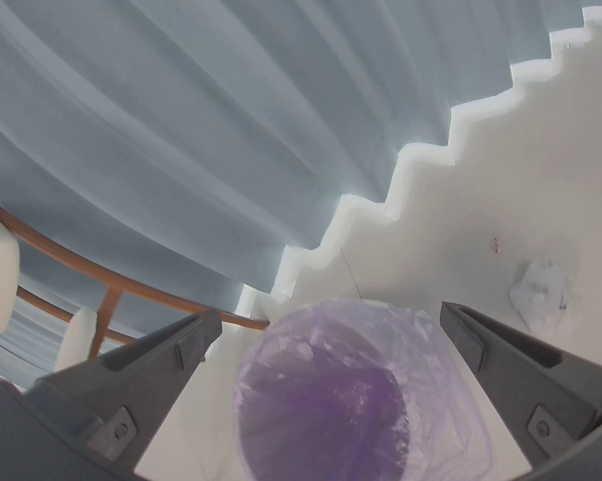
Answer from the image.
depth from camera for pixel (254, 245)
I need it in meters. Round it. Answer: 0.62 m
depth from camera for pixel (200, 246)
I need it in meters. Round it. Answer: 0.54 m
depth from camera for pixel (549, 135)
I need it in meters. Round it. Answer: 0.30 m
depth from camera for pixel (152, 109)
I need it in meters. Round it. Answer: 0.32 m
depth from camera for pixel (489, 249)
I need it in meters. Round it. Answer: 0.35 m
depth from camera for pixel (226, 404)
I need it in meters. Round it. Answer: 0.56 m
